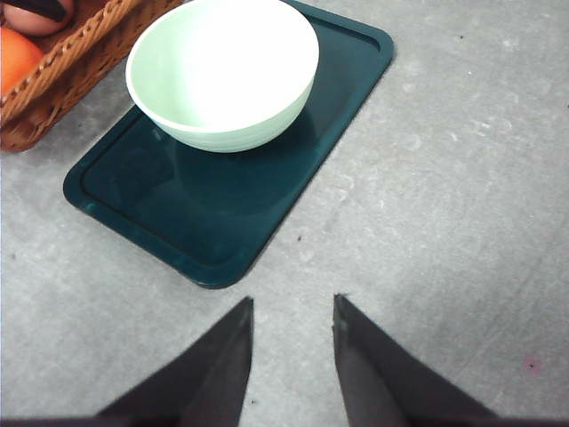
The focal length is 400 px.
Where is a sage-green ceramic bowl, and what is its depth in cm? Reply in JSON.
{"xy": [220, 71], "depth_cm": 33.1}
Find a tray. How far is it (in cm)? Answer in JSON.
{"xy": [204, 211], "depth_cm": 29.0}
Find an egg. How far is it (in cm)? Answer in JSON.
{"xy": [24, 21], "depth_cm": 35.5}
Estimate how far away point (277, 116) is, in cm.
25.6
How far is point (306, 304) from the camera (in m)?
0.259
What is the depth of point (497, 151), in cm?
30.2
